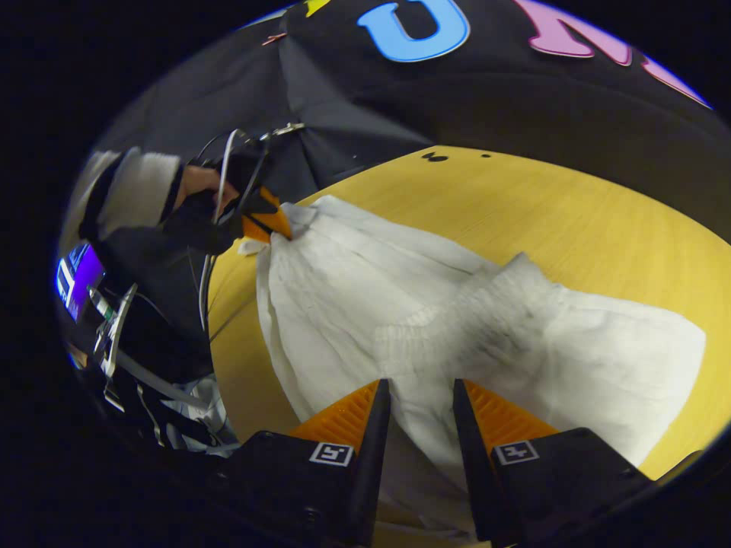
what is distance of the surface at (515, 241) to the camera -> 0.251 meters
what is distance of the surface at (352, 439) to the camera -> 0.077 meters
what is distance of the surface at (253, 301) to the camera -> 0.322 meters
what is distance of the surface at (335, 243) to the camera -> 0.323 meters
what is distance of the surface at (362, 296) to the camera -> 0.233 meters
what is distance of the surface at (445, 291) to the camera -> 0.203 meters
